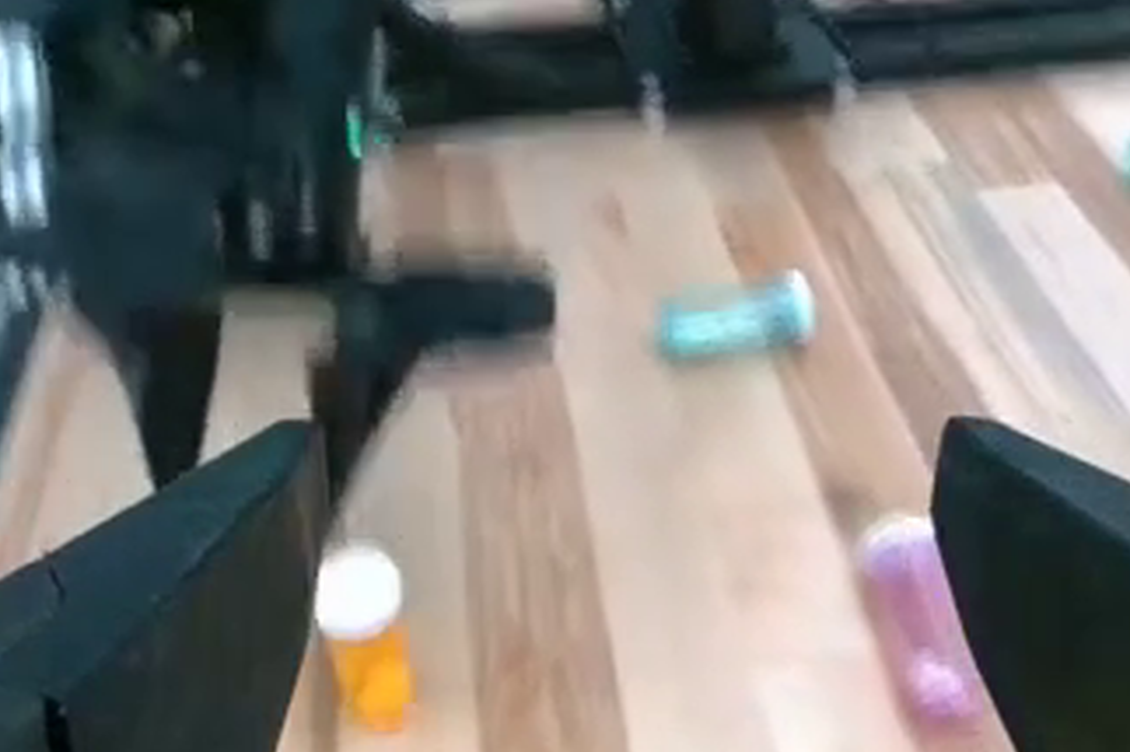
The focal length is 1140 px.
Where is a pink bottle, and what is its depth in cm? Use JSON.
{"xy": [900, 554], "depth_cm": 38.0}
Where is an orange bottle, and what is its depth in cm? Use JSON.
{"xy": [362, 585], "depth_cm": 33.1}
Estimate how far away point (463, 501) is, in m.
0.432
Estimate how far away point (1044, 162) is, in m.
0.581
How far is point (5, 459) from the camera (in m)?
0.463
